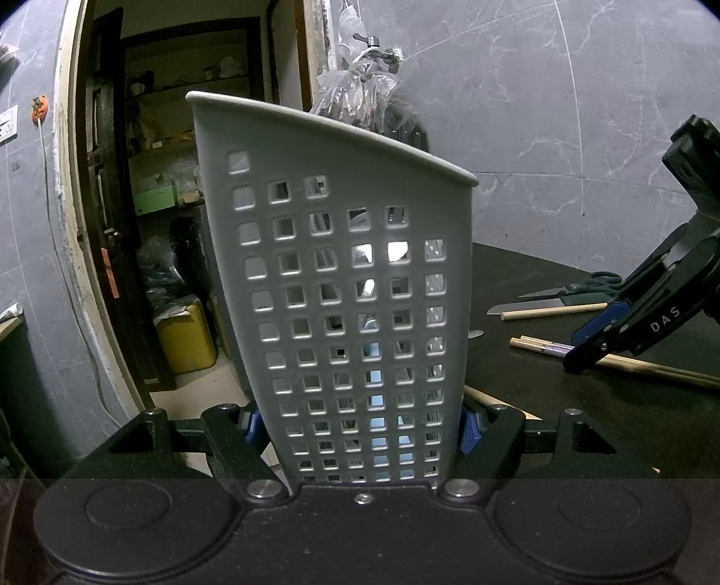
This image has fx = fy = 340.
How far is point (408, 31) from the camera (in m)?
0.576
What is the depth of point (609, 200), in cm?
36.3
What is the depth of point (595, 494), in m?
0.047
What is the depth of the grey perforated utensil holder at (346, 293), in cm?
9.0
